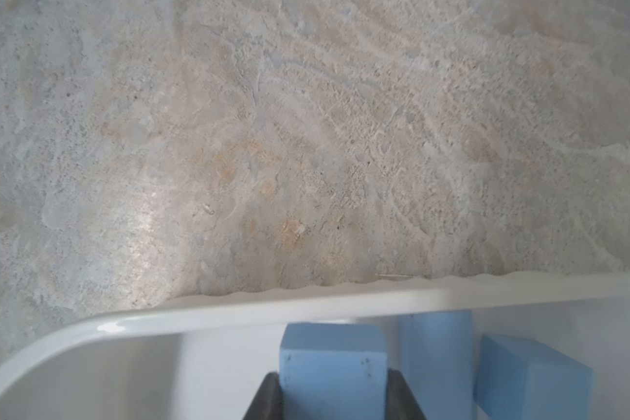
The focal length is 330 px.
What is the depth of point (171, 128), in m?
0.154
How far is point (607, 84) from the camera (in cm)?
17.6
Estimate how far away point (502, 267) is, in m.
0.167
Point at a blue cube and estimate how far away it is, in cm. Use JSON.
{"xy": [436, 337], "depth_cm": 13.5}
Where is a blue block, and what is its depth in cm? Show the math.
Location: (332, 357)
Edges: (283, 398), (385, 398)
Span in pixels = 385 - 283 = 102 px
Actual span ≈ 2.5 cm
Distance from the camera = focal length · actual span / span in pixels = 330 · 2.5 / 102 = 8.1 cm
